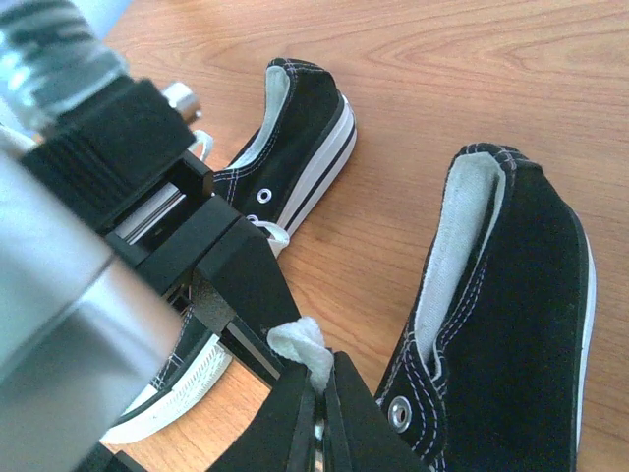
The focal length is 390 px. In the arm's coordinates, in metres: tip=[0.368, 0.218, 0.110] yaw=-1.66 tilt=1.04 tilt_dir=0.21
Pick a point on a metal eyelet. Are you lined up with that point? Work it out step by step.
Metal eyelet: pixel (400, 413)
Going straight down, the gripper lands at: (371, 391)
Gap right in the image: about 0.009 m
Gap up in the image: about -0.006 m
Image right, in the arm's axes = (cos(yaw), sin(yaw)) = (cos(-1.66), sin(-1.66)) = (-0.089, -0.996)
Image up, in the arm's axes = (-sin(yaw), cos(yaw)) = (0.996, -0.089)
Move = gap right * image right + gap up * image up = 0.009 * (-0.089, -0.996) + (-0.006) * (0.996, -0.089) = (-0.007, -0.008) m
New position = tip + move = (0.368, 0.218) + (-0.007, -0.008) = (0.361, 0.210) m
Length of the move = sqrt((-0.007)^2 + (-0.008)^2) = 0.011 m
Lined up (within 0.02 m)? 0.011 < 0.02, so yes
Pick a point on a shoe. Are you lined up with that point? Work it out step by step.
Shoe: pixel (482, 387)
Going straight down, the gripper lands at: (371, 391)
Gap right in the image: about 0.031 m
Gap up in the image: about 0.003 m
Image right, in the arm's axes = (cos(yaw), sin(yaw)) = (cos(-1.66), sin(-1.66)) = (-0.089, -0.996)
Image up, in the arm's axes = (-sin(yaw), cos(yaw)) = (0.996, -0.089)
Move = gap right * image right + gap up * image up = 0.031 * (-0.089, -0.996) + 0.003 * (0.996, -0.089) = (0.000, -0.031) m
New position = tip + move = (0.368, 0.218) + (0.000, -0.031) = (0.368, 0.187) m
Length of the move = sqrt(0.000^2 + (-0.031)^2) = 0.031 m
Lined up (within 0.02 m)? 0.031 >= 0.02, so no
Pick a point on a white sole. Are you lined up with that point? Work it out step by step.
White sole: pixel (330, 151)
Going straight down, the gripper lands at: (371, 391)
Gap right in the image: about -0.031 m
Gap up in the image: about 0.143 m
Image right, in the arm's axes = (cos(yaw), sin(yaw)) = (cos(-1.66), sin(-1.66)) = (-0.089, -0.996)
Image up, in the arm's axes = (-sin(yaw), cos(yaw)) = (0.996, -0.089)
Move = gap right * image right + gap up * image up = -0.031 * (-0.089, -0.996) + 0.143 * (0.996, -0.089) = (0.145, 0.018) m
New position = tip + move = (0.368, 0.218) + (0.145, 0.018) = (0.513, 0.236) m
Length of the move = sqrt(0.145^2 + 0.018^2) = 0.146 m
Lined up (within 0.02 m)? 0.146 >= 0.02, so no
